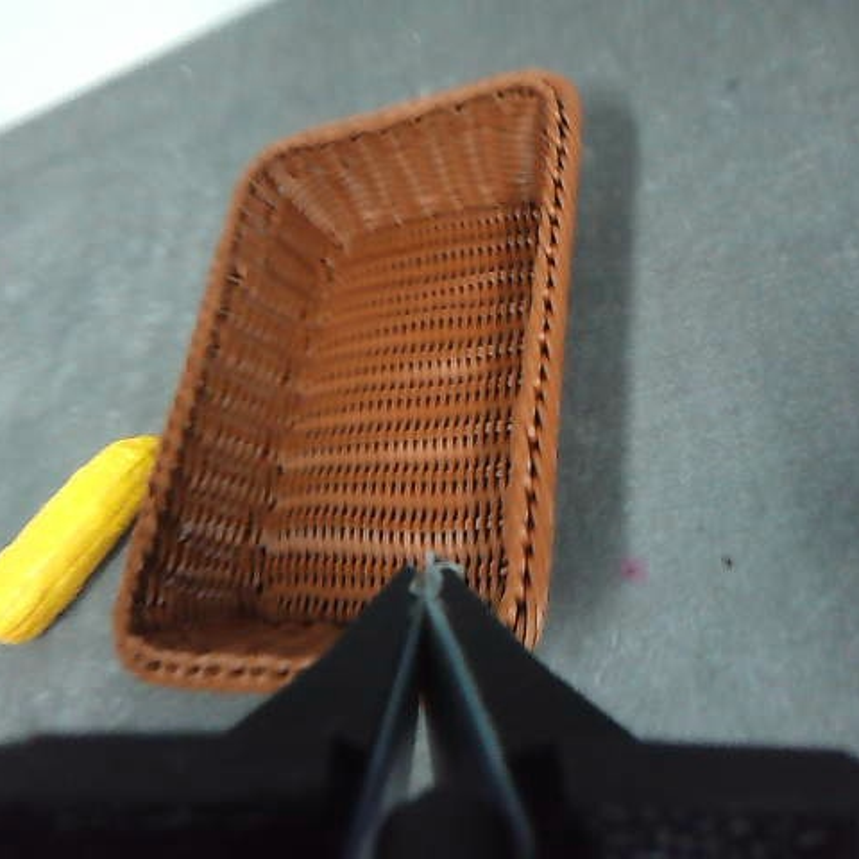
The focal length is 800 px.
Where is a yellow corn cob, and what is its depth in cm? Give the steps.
Pixel: (33, 580)
Opposite edges: (40, 512), (96, 565)
Span in pixels = sqrt((96 - 40)^2 + (565 - 512)^2) = 77 px
Actual span ≈ 4.2 cm
Distance from the camera = focal length * actual span / span in pixels = 800 * 4.2 / 77 = 43.6 cm
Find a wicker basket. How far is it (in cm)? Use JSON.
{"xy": [367, 410], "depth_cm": 40.0}
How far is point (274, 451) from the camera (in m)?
0.41
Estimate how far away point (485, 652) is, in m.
0.10
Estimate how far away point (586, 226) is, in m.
0.42
